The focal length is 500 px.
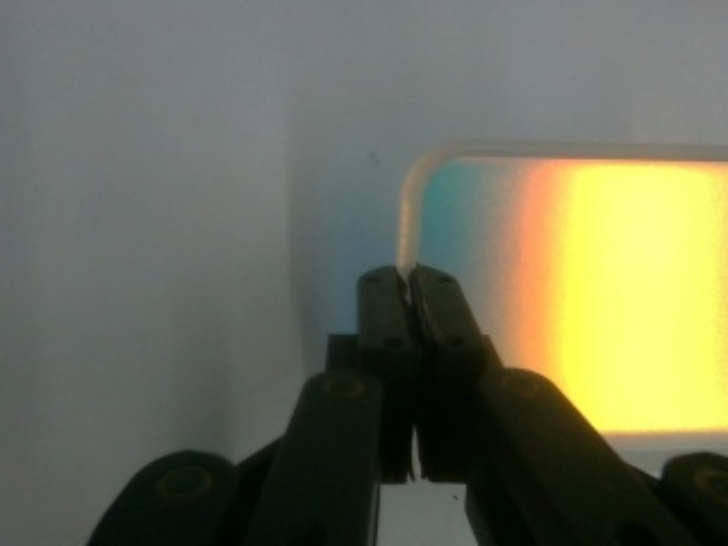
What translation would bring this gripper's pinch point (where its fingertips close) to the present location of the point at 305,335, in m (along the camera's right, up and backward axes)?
(-0.023, -0.011, -0.023)

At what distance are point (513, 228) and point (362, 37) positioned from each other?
8.0 centimetres

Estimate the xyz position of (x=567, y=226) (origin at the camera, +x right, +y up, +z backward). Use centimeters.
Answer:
(3.9, 0.9, -9.4)

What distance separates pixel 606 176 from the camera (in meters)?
0.09

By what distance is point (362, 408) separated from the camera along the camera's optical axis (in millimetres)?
63

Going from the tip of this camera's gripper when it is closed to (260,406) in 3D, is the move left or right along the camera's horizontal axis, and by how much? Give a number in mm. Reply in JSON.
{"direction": "left", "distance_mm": 35}

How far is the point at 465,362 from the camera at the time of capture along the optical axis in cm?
7.0

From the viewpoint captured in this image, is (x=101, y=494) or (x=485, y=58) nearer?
(x=101, y=494)

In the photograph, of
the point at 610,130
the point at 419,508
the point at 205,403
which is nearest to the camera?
the point at 205,403

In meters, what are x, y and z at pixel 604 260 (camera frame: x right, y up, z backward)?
(0.047, 0.002, -0.097)

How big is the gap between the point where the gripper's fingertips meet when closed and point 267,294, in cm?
3.8

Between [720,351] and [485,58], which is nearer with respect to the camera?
[720,351]

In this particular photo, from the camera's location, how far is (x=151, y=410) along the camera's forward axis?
0.12 m

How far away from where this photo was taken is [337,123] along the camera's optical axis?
13.7cm

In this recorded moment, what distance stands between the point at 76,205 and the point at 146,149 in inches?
0.81

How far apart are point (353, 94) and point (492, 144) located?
58 mm

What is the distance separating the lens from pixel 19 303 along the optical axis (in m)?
0.11

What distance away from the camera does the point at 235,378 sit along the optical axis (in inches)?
5.02

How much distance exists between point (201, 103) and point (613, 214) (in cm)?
9.7

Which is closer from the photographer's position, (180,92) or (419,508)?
(180,92)

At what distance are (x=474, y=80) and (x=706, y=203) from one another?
8.4cm

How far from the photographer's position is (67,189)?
0.11m

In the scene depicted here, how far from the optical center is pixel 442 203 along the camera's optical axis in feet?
0.30

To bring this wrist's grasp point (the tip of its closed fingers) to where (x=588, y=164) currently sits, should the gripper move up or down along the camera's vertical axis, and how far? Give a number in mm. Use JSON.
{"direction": "up", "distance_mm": 26}

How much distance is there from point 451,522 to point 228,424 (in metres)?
0.08

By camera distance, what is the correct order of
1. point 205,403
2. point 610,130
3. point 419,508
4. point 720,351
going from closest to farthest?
1. point 720,351
2. point 205,403
3. point 419,508
4. point 610,130

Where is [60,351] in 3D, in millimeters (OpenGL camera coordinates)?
(-69, -18, -110)
